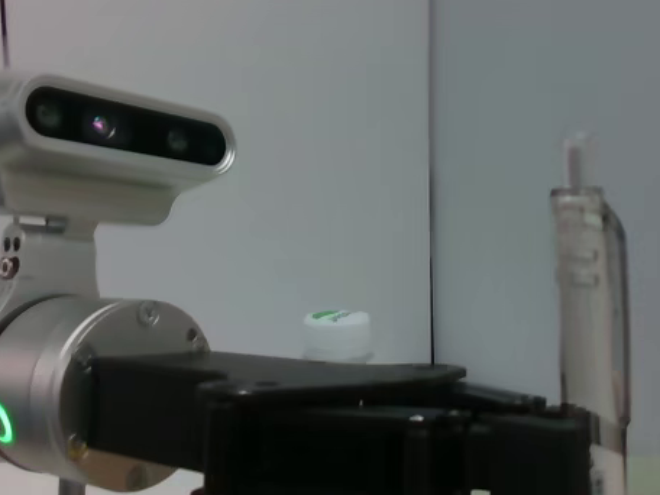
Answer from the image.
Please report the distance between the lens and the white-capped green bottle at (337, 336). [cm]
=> 38.4
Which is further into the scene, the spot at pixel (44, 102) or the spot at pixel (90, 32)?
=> spot at pixel (90, 32)
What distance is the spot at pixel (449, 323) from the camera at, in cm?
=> 89.6
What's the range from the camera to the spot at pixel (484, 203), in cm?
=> 81.5
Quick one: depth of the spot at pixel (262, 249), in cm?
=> 83.9
